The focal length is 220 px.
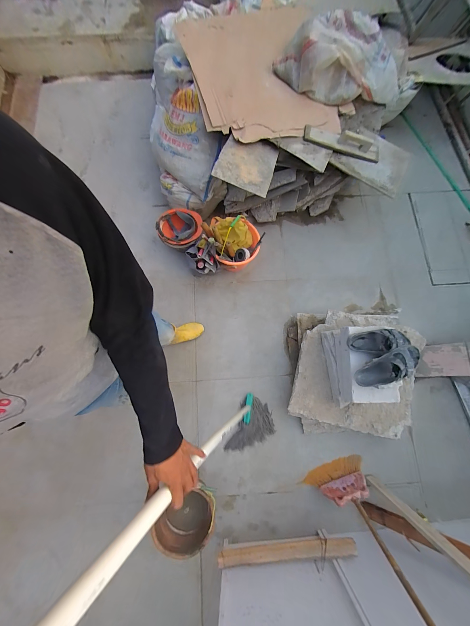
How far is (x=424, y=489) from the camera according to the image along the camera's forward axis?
1.201 meters

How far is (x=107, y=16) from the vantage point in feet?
5.016

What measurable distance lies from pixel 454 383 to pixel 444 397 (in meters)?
0.097

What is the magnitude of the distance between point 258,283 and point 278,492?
1.165 metres

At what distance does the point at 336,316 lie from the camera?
46.64 inches

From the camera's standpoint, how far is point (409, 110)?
1730mm

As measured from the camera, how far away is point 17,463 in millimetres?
1236

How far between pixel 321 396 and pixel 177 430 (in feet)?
2.832

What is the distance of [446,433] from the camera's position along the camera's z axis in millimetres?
1286

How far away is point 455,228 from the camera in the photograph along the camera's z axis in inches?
59.08

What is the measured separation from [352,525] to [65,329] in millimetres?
1508

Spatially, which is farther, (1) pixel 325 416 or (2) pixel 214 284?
(2) pixel 214 284

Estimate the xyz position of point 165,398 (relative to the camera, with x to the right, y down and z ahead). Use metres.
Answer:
(-0.138, 0.169, 0.440)

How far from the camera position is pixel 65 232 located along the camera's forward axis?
0.580ft

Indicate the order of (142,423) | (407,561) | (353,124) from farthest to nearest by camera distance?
(353,124) → (407,561) → (142,423)

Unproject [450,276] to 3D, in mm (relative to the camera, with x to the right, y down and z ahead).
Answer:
(1387, -234, 1425)

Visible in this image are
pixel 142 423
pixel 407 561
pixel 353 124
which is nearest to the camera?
pixel 142 423

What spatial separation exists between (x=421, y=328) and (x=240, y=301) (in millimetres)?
1259

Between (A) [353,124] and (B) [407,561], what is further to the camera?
(A) [353,124]

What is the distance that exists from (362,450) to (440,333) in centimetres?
92.5

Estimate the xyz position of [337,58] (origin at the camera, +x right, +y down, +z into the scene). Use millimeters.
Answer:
(506, -1255, 1091)

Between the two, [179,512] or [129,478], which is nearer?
[179,512]

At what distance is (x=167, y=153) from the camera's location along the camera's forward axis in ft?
4.014
